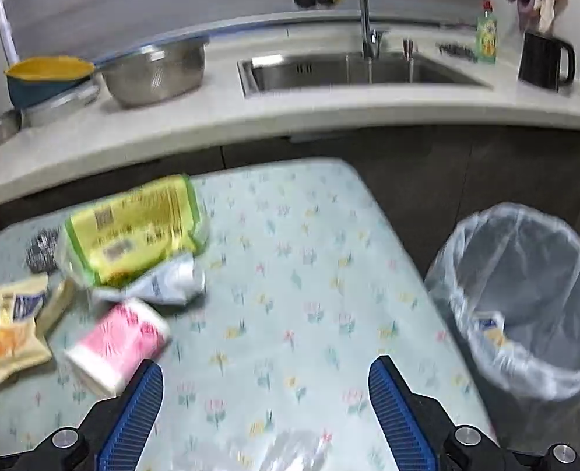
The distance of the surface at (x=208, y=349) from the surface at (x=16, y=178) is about 55 cm.
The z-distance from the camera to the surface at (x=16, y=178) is 54 cm.
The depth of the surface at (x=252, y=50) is 101 cm.
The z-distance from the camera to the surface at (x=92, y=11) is 85 cm.
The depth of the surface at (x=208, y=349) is 31 cm.
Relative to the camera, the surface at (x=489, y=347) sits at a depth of 28 cm.
